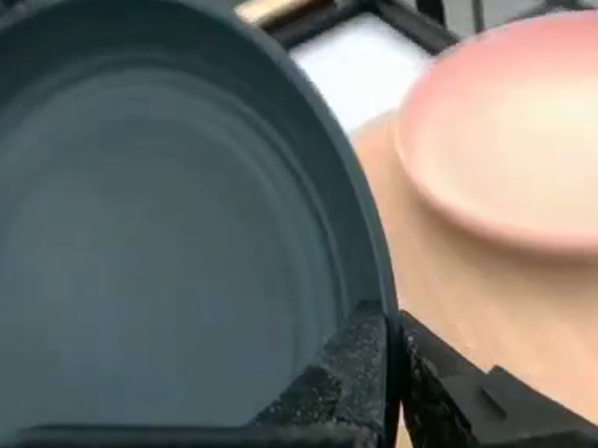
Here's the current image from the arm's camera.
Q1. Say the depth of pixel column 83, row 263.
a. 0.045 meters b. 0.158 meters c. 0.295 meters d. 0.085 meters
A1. b

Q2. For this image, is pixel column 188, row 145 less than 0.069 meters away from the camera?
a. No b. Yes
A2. a

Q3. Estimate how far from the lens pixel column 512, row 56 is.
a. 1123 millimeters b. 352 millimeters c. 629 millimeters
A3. b

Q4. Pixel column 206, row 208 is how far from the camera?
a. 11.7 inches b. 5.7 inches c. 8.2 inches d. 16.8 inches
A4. b

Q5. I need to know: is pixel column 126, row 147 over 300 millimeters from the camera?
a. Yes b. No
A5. b

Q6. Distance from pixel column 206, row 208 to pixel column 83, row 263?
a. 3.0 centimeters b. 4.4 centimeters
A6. b

